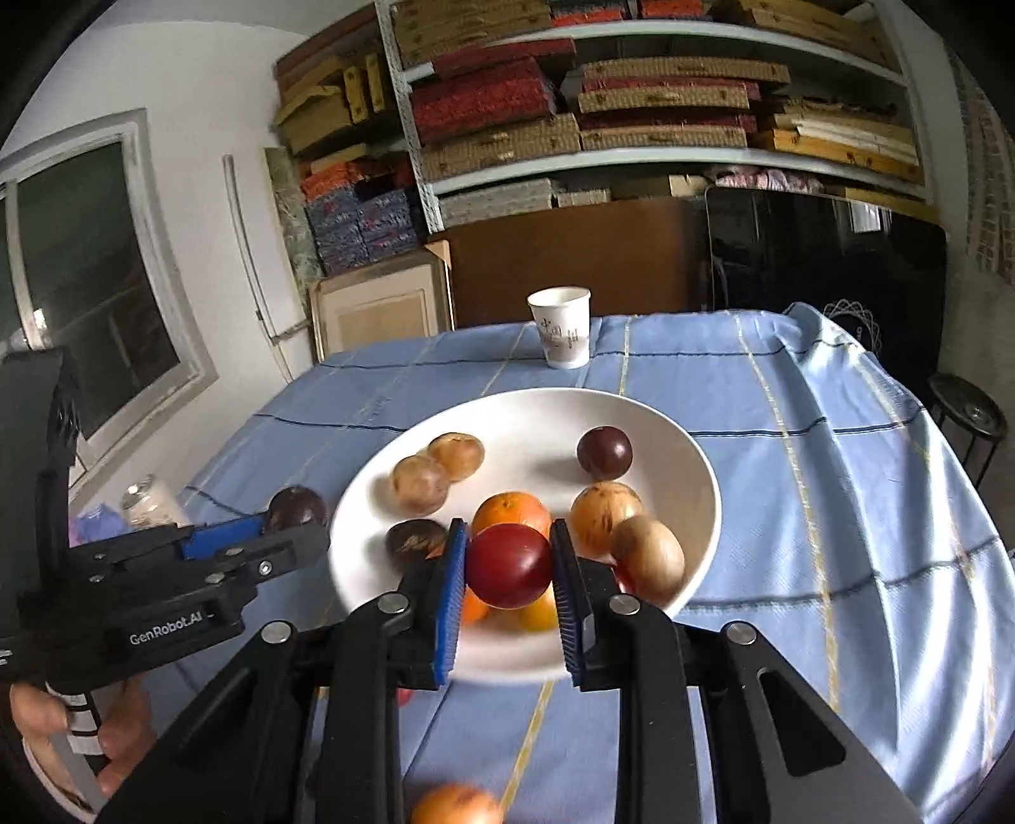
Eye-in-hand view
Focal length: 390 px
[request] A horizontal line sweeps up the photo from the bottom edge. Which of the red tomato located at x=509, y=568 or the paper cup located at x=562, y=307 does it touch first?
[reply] the red tomato
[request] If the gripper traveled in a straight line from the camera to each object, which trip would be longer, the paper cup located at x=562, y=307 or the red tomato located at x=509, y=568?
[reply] the paper cup
